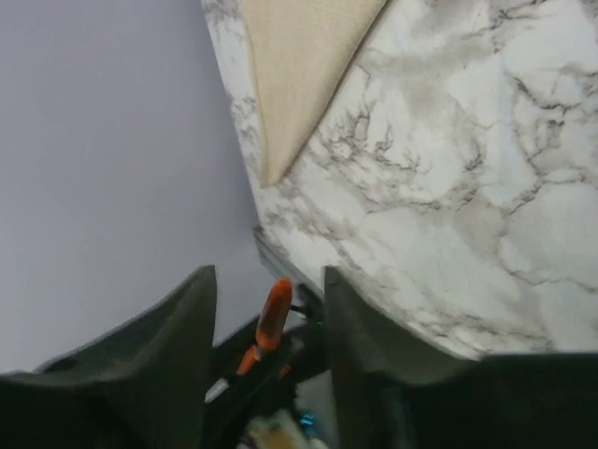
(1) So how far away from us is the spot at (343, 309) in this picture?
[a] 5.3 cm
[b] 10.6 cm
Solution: b
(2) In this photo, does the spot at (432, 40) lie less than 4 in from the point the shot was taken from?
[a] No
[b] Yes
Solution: a
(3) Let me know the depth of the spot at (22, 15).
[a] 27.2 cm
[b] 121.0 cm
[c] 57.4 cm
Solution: c
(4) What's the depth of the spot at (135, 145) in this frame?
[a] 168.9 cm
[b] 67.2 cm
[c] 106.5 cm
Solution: b
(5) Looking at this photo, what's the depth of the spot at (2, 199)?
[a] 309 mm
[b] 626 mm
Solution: b
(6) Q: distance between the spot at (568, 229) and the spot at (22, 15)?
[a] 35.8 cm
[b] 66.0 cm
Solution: b
